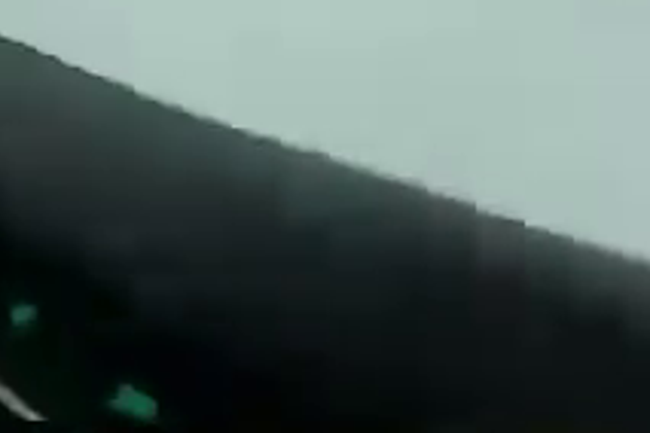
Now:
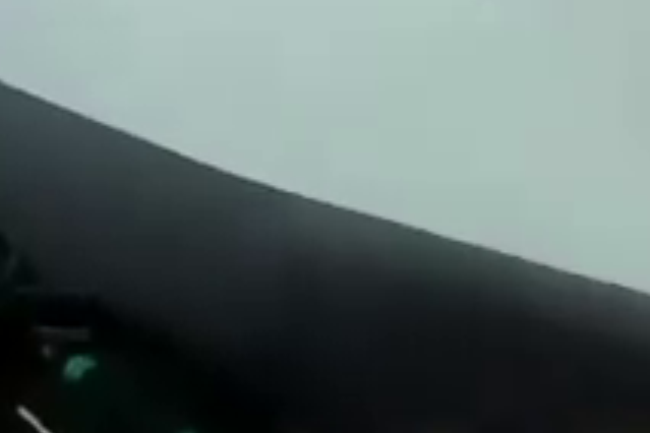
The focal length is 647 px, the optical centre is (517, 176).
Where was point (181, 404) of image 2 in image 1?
[125, 355]
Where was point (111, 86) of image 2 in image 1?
[72, 25]
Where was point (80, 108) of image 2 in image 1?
[41, 46]
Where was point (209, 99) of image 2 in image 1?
[168, 38]
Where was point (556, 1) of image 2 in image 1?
out of view
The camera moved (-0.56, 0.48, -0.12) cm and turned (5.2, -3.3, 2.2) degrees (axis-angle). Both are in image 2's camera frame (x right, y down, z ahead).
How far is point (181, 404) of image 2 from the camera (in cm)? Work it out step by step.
Same point in image 1: (125, 355)
Lens distortion: too large to triangulate
Depth: about 15.5 cm
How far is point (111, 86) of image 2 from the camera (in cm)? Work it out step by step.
Same point in image 1: (72, 25)
Lens distortion: too large to triangulate
Depth: about 49.6 cm
